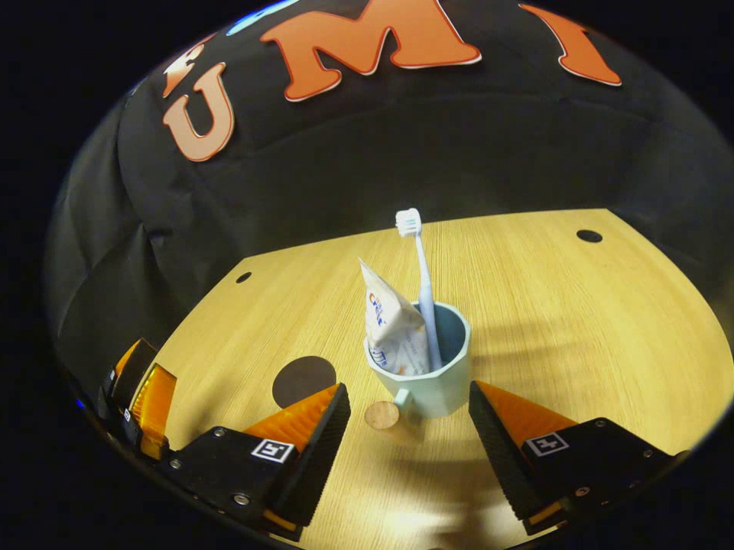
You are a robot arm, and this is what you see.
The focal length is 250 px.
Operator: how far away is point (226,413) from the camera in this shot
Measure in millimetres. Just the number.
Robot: 240
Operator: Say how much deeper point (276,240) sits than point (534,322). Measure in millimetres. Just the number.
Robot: 441
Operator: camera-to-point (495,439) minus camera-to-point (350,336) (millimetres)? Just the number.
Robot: -235
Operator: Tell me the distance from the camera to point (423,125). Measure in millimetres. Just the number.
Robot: 356
